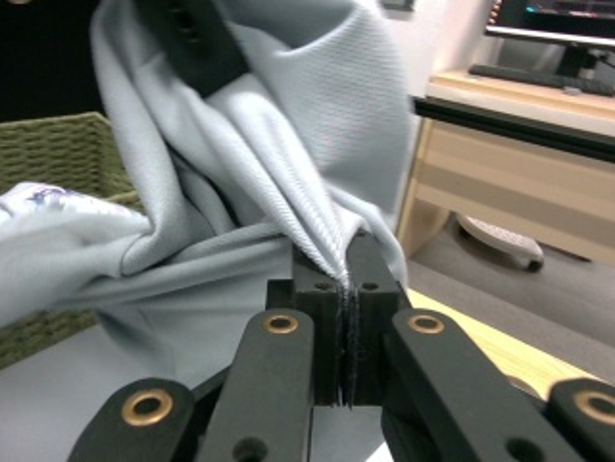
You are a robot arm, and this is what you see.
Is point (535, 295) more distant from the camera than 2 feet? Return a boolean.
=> True
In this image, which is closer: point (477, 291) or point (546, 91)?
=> point (546, 91)
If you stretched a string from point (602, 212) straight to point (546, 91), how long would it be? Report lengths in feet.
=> 1.3
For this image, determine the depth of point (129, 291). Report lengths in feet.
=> 0.4
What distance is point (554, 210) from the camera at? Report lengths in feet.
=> 4.2
